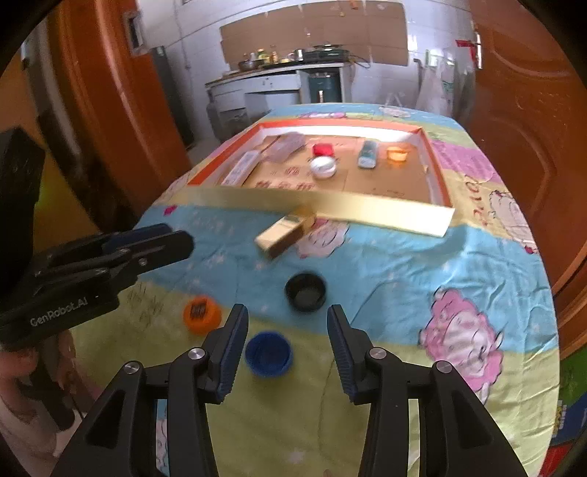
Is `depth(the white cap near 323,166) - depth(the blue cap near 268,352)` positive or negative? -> positive
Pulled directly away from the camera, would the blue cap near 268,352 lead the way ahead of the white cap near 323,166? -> no
